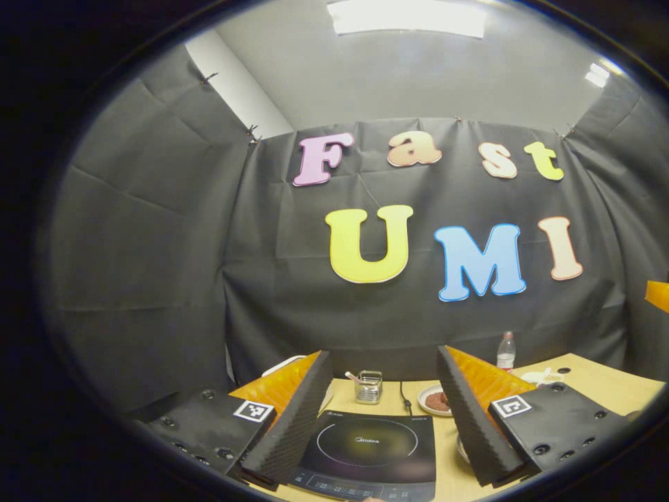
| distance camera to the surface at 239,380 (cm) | 87 |
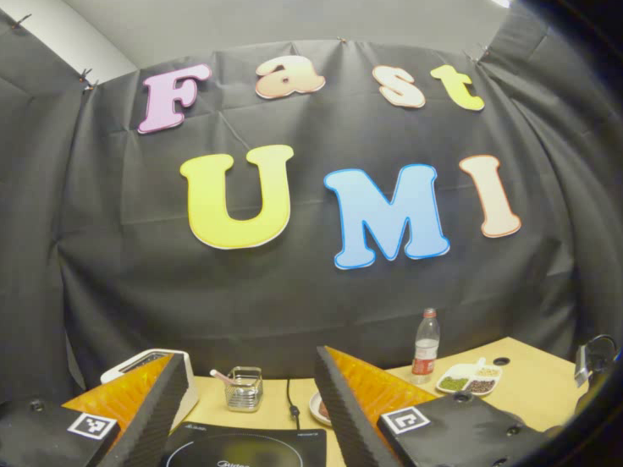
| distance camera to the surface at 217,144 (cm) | 78 |
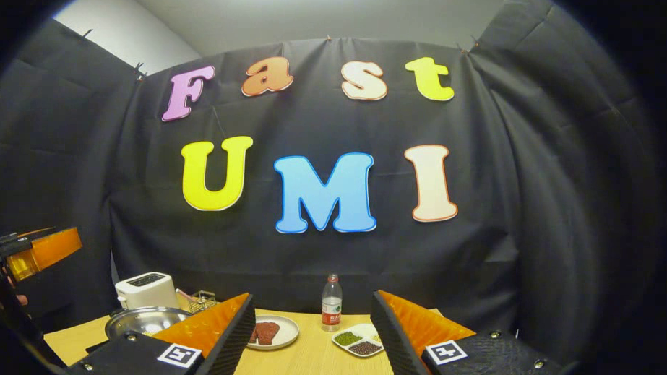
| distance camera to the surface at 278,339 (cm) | 52 |
